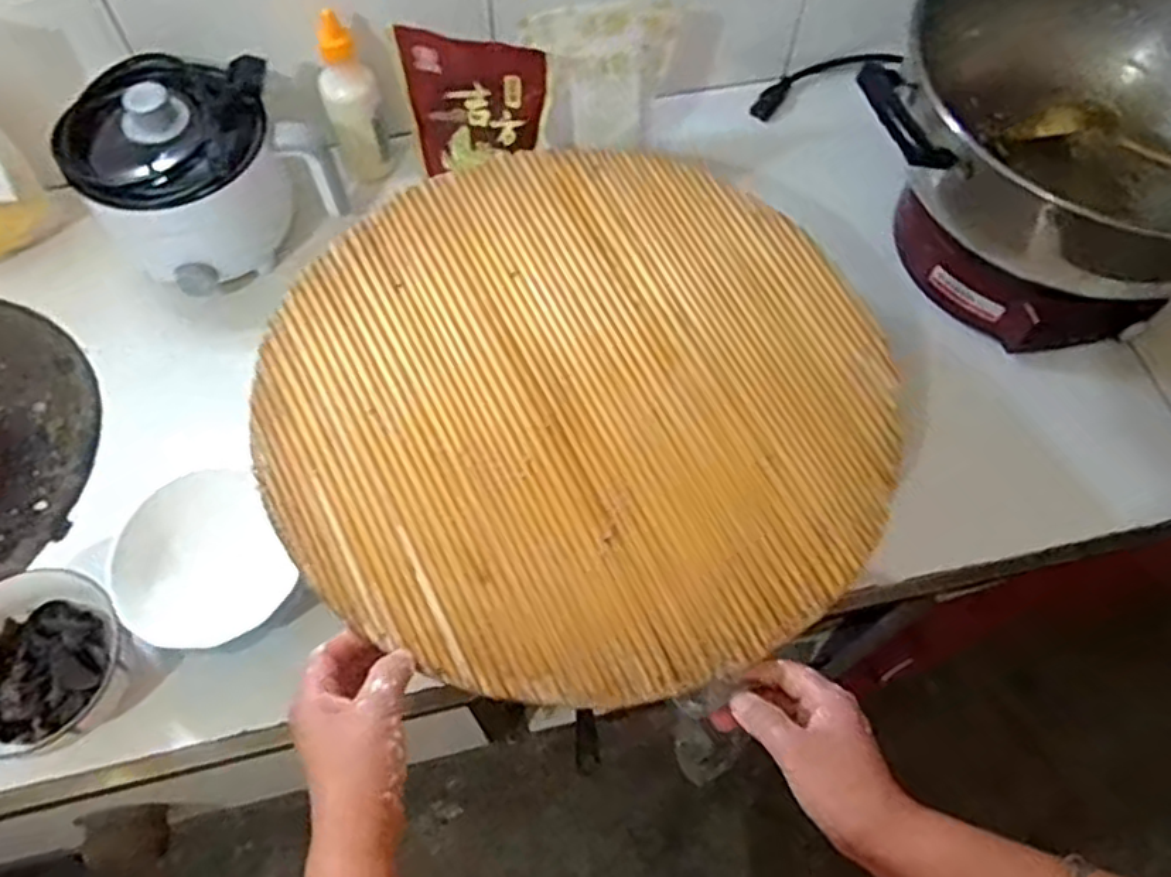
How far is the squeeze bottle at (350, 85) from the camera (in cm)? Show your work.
Endpoints: (321, 9), (380, 181)
Actual size ≈ 17.4 cm
Size in the image = √((380 − 321)² + (181 − 9)²) = 182 px
Focal length ≈ 860 px
Distance from the camera = focal length × actual size / size in the image = 860 × 17.4 / 182 = 82.2 cm
